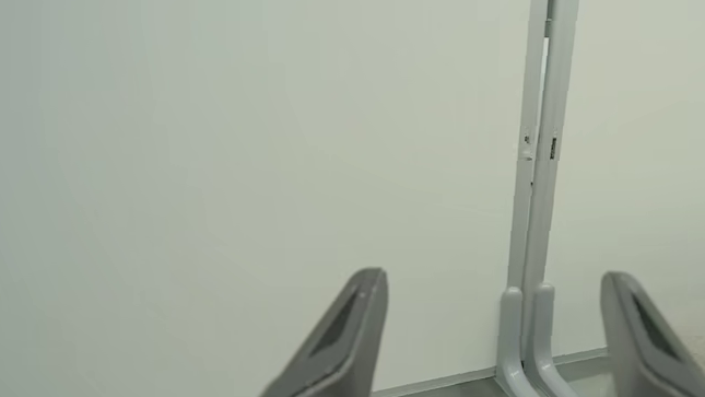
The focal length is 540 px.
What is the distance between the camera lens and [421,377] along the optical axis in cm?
88.3

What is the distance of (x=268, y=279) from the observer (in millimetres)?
784

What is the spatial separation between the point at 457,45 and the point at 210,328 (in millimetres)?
524

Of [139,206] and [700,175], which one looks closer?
[139,206]

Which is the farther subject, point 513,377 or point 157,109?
point 513,377

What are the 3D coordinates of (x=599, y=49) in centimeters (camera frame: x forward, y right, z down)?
(81.4, 38.9, -24.1)

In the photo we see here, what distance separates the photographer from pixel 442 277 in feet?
2.780

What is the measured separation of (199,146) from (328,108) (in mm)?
166

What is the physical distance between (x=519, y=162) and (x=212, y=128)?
445 mm

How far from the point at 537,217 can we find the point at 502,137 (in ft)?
0.505

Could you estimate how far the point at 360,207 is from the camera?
2.593ft

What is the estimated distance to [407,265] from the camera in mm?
829

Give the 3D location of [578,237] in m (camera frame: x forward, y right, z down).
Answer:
(0.889, 0.397, 0.066)

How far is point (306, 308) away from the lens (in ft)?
2.637

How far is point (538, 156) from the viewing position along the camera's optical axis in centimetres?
83.8

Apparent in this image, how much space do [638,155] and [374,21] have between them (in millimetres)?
512

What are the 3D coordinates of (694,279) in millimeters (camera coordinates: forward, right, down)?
(973, 700, 160)

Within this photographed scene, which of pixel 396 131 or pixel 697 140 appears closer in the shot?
pixel 396 131

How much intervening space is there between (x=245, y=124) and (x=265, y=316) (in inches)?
10.60

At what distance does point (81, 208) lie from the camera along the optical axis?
71.2cm

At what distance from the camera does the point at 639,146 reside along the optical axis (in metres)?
0.871
